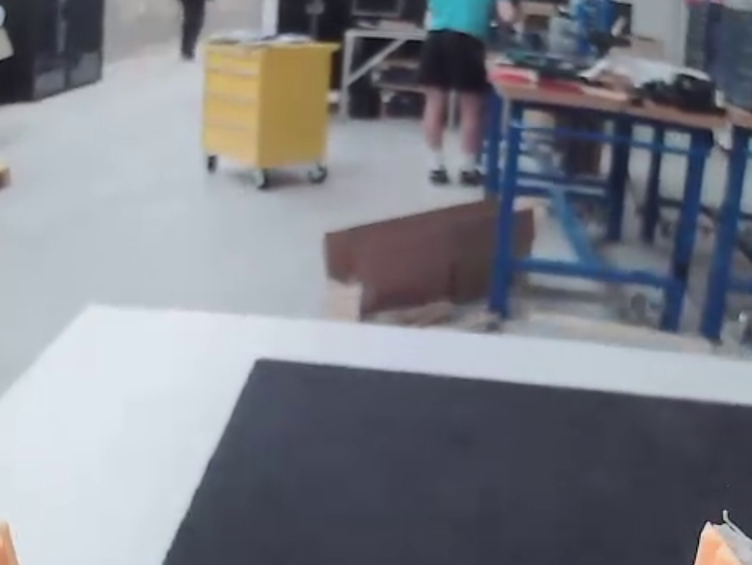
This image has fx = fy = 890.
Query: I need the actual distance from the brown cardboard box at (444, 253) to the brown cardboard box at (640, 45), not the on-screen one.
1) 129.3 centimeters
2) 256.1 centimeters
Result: 1
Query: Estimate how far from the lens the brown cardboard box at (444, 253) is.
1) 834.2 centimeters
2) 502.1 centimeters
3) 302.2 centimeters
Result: 3
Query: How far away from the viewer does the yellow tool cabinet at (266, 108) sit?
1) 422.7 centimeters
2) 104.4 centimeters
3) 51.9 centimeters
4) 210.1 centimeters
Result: 1
